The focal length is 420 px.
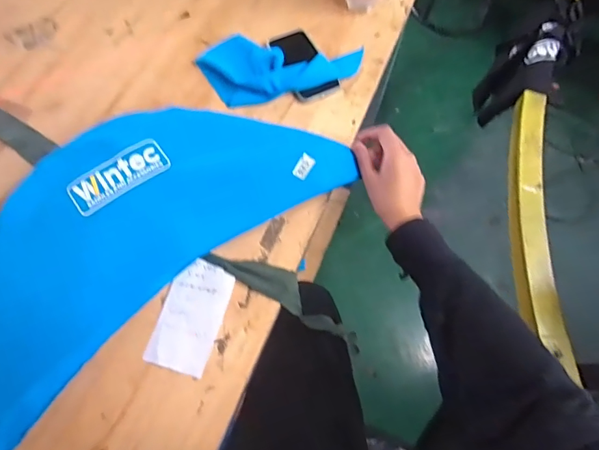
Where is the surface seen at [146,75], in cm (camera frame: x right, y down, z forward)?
(-25.6, -24.7, 67.7)

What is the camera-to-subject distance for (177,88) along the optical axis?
671mm

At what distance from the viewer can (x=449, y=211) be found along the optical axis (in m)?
1.65

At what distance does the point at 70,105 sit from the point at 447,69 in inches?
62.80

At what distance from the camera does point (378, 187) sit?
1.788 ft

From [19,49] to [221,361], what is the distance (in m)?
0.63

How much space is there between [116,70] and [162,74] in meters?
0.08

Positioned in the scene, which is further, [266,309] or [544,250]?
[544,250]

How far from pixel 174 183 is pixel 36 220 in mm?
172

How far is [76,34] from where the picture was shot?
0.70 metres

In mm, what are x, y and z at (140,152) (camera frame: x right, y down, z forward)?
(-205, -93, 523)

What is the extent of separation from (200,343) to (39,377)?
0.18 m

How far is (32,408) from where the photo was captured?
0.43m

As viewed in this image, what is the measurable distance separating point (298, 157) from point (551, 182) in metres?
1.53

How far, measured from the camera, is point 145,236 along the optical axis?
0.53m

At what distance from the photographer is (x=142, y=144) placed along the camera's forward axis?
529 mm

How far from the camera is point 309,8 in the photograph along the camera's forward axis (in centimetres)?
76.9

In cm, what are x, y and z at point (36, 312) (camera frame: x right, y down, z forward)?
(-30.6, 10.2, 45.2)

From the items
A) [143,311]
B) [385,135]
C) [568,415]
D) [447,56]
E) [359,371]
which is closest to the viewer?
[568,415]

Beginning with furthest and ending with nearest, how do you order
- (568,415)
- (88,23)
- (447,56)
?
(447,56), (88,23), (568,415)

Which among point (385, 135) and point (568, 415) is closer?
point (568, 415)

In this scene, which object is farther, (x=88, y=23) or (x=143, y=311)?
(x=88, y=23)

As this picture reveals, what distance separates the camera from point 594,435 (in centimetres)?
36.7
